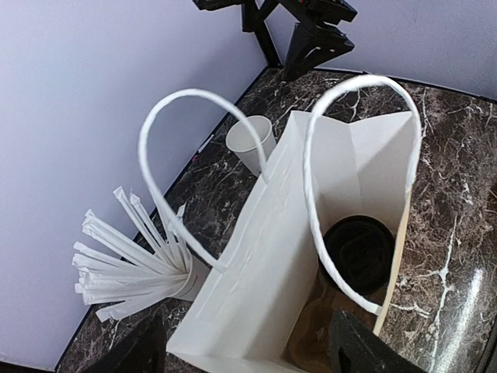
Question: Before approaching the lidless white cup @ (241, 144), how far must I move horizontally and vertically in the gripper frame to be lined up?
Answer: 7 mm left / 40 mm down

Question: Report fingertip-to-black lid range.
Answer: 215 mm

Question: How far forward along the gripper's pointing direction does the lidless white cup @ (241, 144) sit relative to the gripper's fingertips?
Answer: 424 mm

